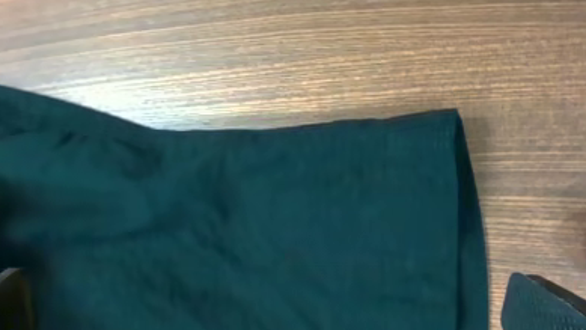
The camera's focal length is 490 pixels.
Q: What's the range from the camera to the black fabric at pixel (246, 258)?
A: about 32.7 centimetres
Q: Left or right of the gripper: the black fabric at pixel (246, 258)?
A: left
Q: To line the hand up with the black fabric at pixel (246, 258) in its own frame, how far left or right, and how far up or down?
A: left 2.4 centimetres, then down 15.1 centimetres
